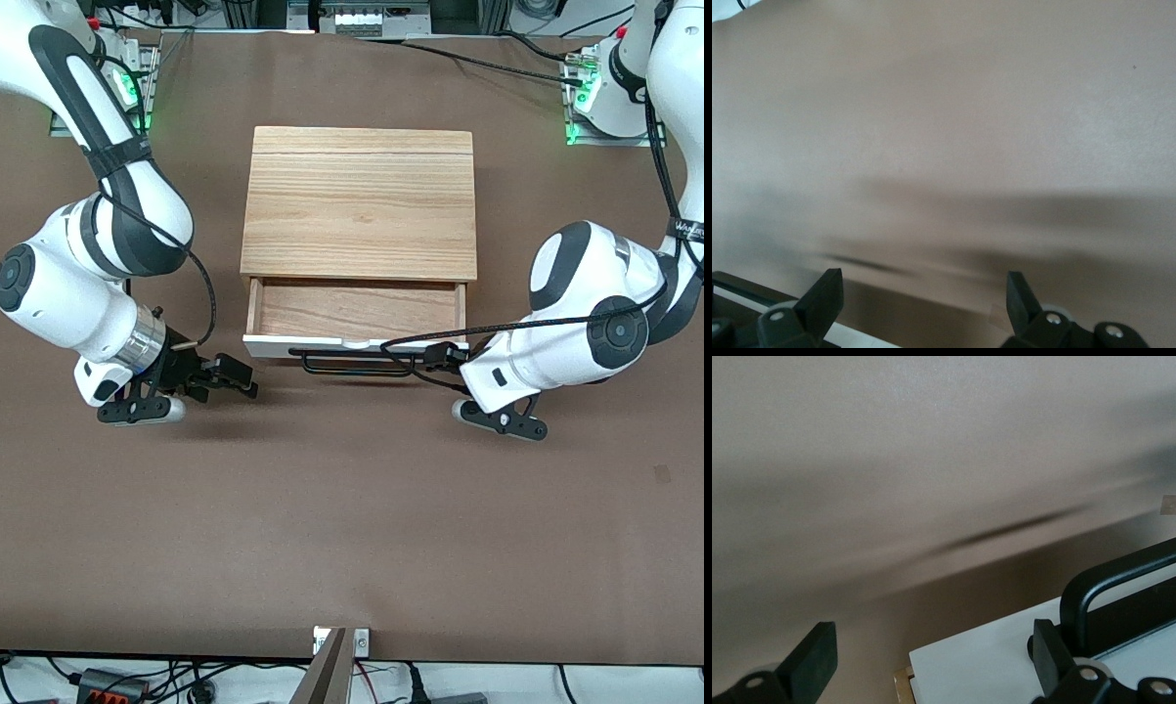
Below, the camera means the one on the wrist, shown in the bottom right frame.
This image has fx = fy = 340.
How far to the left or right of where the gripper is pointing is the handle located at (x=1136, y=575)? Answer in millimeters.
Right by 100 mm.
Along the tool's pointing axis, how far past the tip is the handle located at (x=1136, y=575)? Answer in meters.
Approx. 0.005 m.
